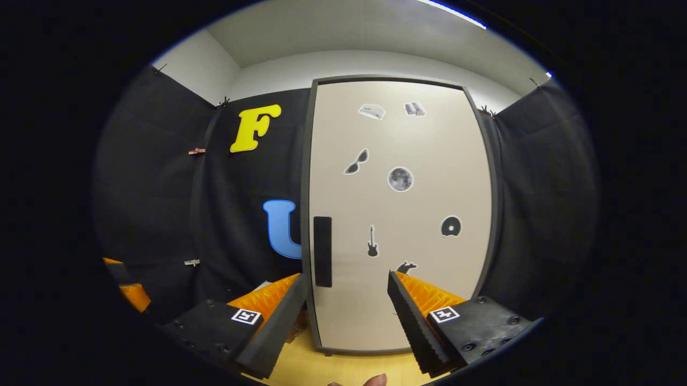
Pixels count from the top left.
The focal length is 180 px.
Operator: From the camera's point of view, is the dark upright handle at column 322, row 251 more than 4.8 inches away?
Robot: yes
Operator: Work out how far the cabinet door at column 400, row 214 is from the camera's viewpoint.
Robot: 28.8 centimetres
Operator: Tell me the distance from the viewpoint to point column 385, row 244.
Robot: 28.7 centimetres
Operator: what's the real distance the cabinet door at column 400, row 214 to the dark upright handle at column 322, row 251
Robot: 15.5 centimetres
